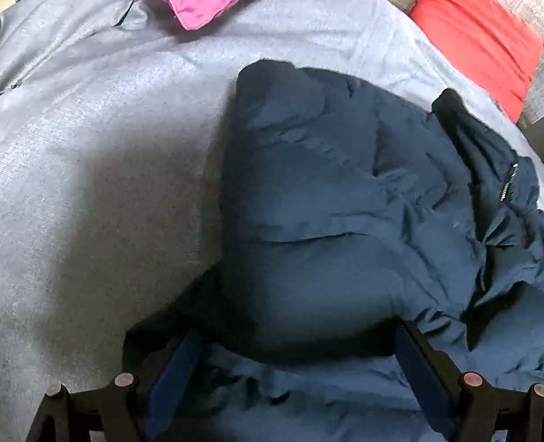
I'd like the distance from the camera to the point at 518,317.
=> 10.3 cm
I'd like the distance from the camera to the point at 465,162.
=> 19.6 cm
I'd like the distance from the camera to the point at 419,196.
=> 14.1 cm
